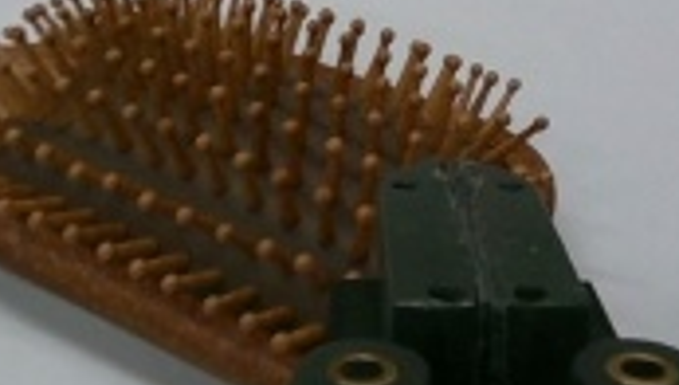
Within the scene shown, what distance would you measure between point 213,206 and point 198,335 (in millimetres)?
24

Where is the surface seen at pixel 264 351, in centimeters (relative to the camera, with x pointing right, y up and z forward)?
(-1.2, -2.5, 13.7)

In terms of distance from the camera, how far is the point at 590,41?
0.238m

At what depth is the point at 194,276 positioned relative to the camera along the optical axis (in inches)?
5.59

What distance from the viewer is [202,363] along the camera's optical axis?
0.149 meters

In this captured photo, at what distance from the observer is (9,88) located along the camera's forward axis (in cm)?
18.2

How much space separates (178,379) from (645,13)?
0.566 feet

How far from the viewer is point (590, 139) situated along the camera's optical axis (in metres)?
0.209

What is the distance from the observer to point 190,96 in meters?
0.169

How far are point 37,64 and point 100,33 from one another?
0.58 inches

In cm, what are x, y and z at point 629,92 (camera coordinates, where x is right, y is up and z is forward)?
(7.7, 2.7, 22.2)

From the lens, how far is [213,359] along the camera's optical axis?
144 millimetres

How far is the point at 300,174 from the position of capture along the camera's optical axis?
0.508 feet

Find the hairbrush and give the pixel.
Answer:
(194, 170)
